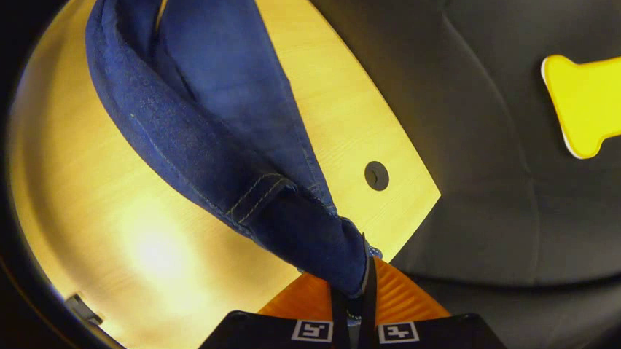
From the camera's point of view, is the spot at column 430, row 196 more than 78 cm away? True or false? False.
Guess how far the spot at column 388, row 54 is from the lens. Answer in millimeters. Around 327 mm.
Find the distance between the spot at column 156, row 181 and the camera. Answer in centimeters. Maybe 22.9 cm.
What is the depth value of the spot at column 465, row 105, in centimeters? 27.8 cm.
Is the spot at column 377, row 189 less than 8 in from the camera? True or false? False.
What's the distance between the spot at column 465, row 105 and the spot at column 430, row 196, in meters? Best guess: 0.262 m.
